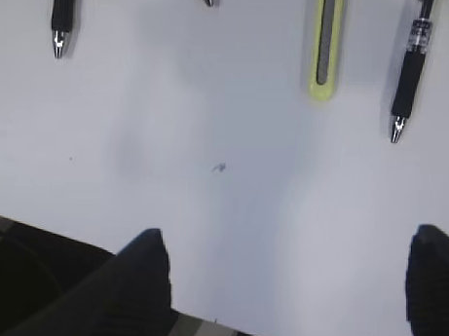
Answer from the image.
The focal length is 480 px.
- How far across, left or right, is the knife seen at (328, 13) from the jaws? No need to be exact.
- 3 cm to the right
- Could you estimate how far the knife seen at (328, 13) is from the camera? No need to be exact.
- 28 cm
